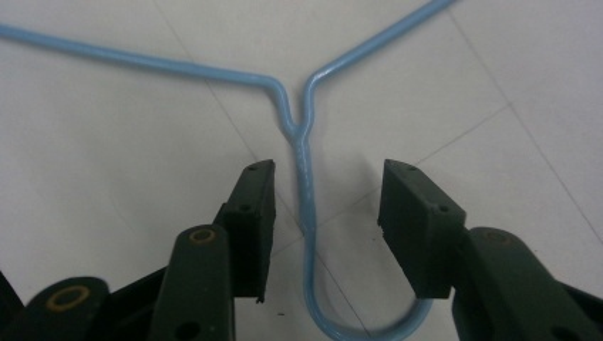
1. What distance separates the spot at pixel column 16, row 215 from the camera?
0.121 m
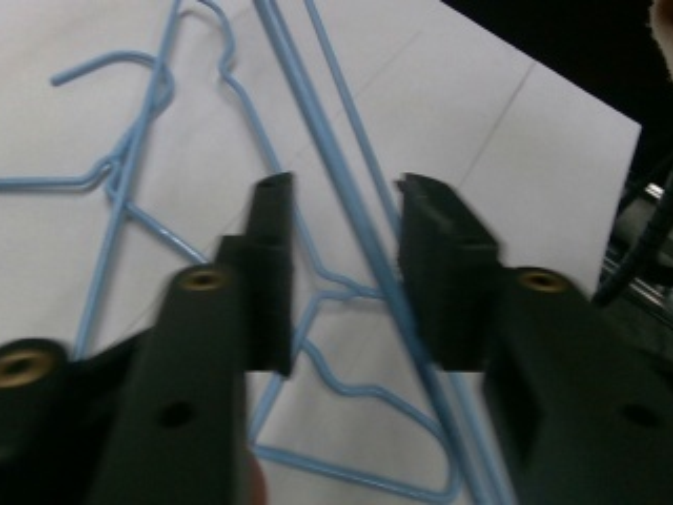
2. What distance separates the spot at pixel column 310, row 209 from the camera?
0.257 m
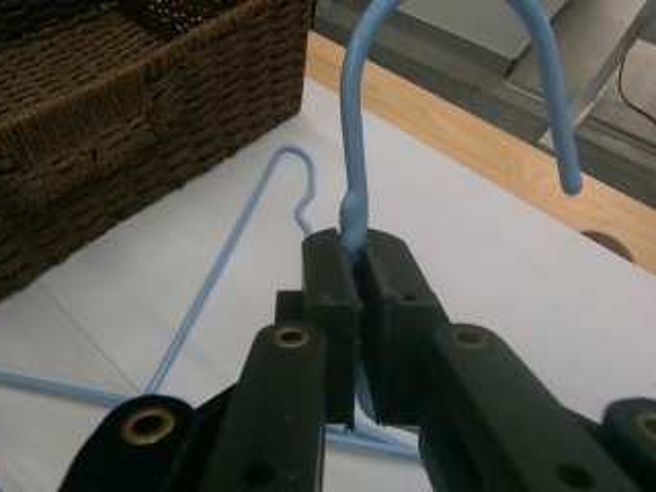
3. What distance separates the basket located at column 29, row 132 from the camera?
0.210 m
